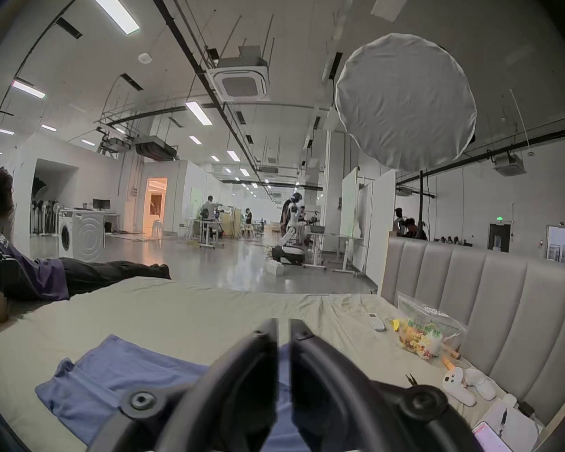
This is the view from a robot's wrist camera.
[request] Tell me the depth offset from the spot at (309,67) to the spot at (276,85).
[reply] 2.9 ft
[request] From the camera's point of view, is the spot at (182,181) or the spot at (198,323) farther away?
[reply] the spot at (182,181)
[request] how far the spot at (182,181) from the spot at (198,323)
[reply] 23.7 ft
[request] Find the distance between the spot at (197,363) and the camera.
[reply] 1.3 ft
